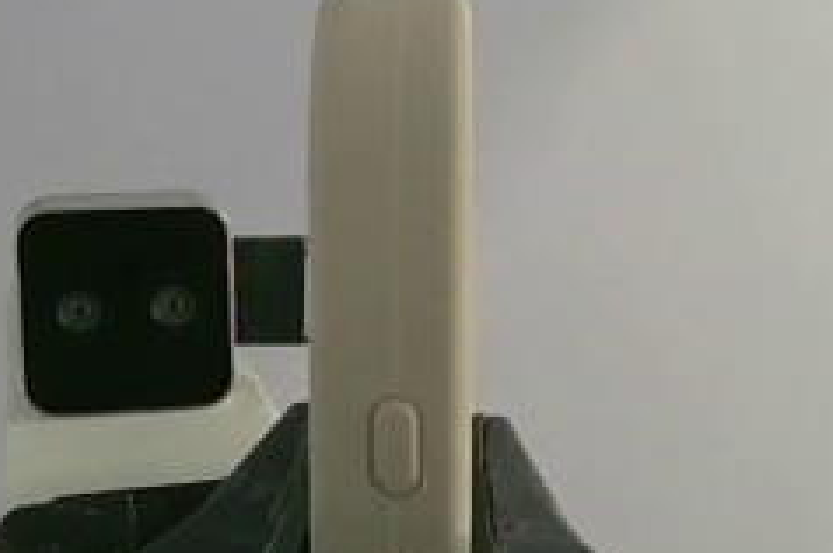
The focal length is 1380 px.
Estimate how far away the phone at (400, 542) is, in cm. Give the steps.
True size ≈ 1.1 cm
Edges: (313, 542), (470, 542)
Apparent size = 470 − 313 = 157 px
Distance = focal length × true size ÷ apparent size = 1380 × 1.1 ÷ 157 = 9.7 cm
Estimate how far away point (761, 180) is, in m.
0.773
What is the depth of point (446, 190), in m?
0.102
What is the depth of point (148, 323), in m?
0.277
